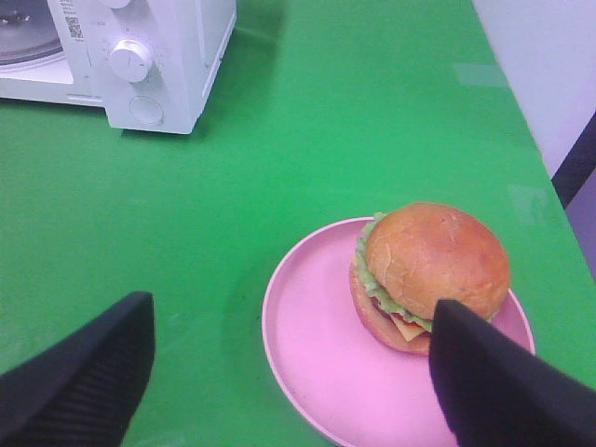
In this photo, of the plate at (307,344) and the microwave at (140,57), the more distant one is the microwave.
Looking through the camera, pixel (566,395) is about 81 mm away.
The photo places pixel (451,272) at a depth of 308 mm.
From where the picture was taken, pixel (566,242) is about 461 mm away.
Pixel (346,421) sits 336 mm from the camera.
